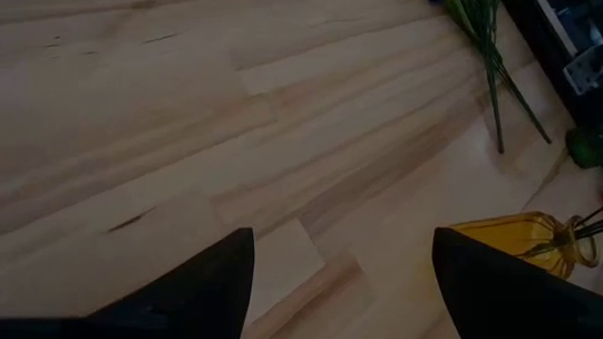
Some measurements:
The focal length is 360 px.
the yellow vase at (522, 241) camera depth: 0.262 metres
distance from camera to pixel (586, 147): 0.516 metres
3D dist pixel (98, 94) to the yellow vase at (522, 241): 0.310 metres
